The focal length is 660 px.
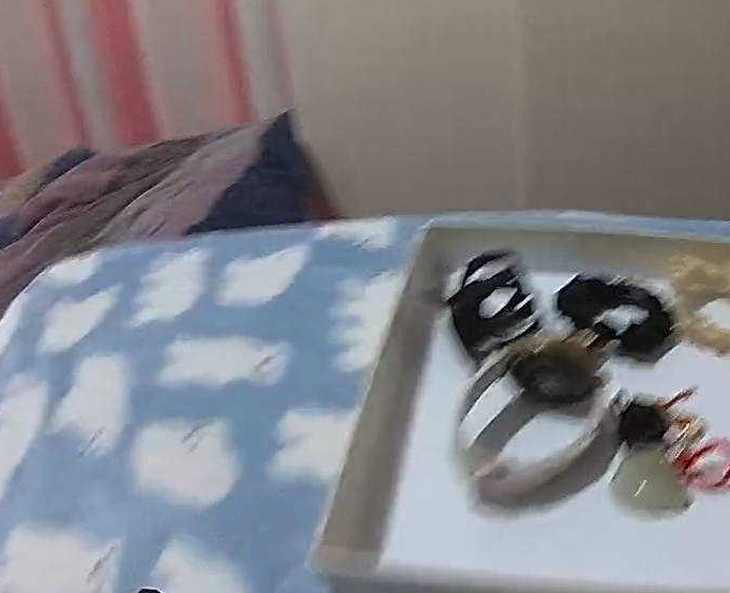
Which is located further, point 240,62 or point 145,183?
point 240,62

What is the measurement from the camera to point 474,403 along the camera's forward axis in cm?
30.7

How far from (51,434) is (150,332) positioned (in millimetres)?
92

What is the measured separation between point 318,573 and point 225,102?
1.72 m

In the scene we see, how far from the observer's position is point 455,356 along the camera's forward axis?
0.34m

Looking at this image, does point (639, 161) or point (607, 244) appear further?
point (639, 161)

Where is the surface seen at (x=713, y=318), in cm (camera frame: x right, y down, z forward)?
(19.5, 0.7, 33.7)

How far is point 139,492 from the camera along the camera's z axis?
0.29 meters

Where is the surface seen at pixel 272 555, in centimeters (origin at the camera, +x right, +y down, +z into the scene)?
(-3.9, 10.2, 24.9)

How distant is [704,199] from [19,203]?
1.40m

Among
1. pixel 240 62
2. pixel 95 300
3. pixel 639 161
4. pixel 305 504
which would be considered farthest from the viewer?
pixel 240 62

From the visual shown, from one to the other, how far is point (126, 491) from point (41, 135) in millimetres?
1925

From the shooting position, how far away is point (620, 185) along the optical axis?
111.7 cm

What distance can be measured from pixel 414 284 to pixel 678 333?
5.76 inches

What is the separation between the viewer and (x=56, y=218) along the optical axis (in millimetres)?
1212

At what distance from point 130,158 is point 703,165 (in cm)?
119.2

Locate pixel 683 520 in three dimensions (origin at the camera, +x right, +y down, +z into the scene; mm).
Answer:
(128, 88, 233)

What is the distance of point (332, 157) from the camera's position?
1.18 meters

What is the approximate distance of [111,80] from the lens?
176.0 cm

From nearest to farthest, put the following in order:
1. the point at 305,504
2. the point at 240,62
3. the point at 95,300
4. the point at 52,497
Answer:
the point at 305,504 < the point at 52,497 < the point at 95,300 < the point at 240,62

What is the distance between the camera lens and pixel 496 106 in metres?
1.08

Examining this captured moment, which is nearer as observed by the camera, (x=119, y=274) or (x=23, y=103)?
(x=119, y=274)

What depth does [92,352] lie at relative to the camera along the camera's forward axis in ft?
1.28
